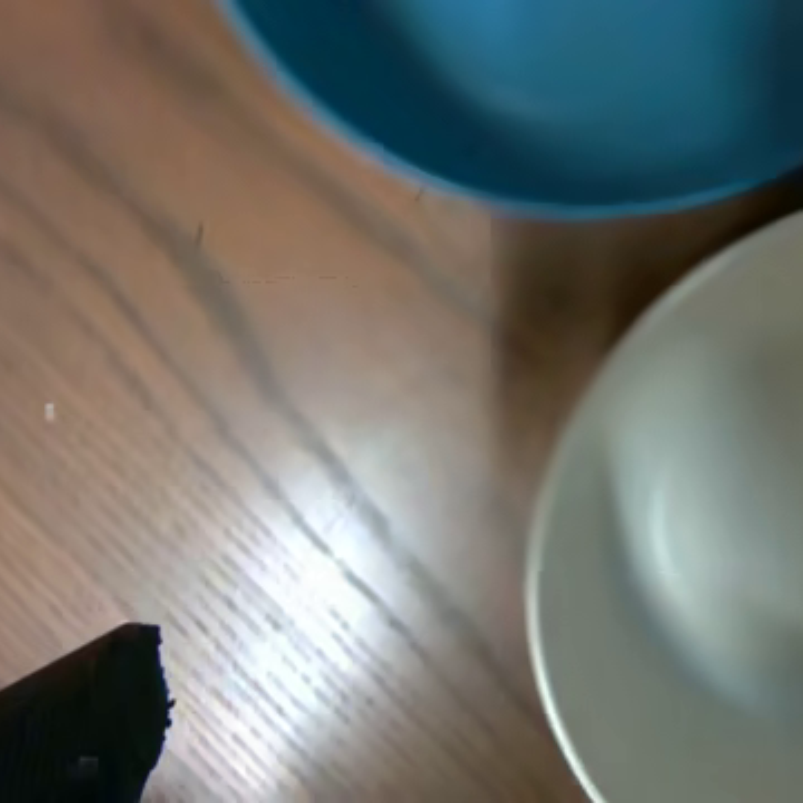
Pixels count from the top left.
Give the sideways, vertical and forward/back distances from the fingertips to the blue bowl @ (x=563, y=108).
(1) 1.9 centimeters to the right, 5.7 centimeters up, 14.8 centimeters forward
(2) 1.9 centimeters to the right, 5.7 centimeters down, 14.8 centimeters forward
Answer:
(1) 1.9 centimeters to the right, 5.7 centimeters up, 14.8 centimeters forward
